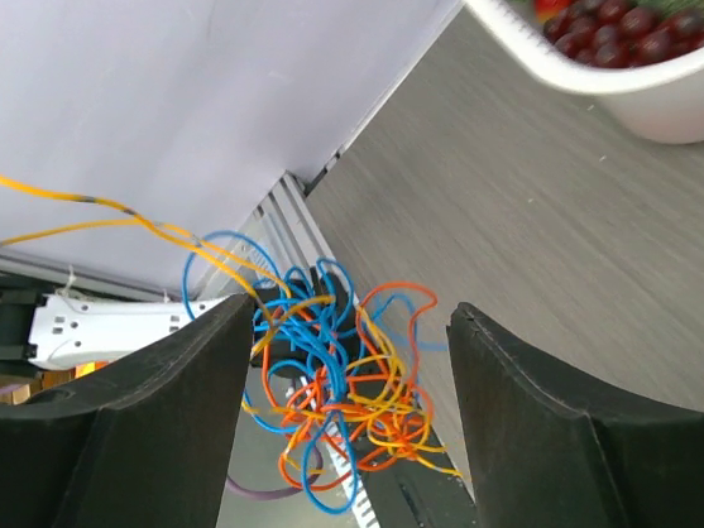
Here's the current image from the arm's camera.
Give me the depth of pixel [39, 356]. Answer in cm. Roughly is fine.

44

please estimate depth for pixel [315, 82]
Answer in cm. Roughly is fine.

68

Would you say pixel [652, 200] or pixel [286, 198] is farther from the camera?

pixel [286, 198]

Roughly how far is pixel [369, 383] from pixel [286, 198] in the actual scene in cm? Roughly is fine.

33

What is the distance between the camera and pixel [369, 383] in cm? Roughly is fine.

54

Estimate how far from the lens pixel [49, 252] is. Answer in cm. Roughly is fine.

70

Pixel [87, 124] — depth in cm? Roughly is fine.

60

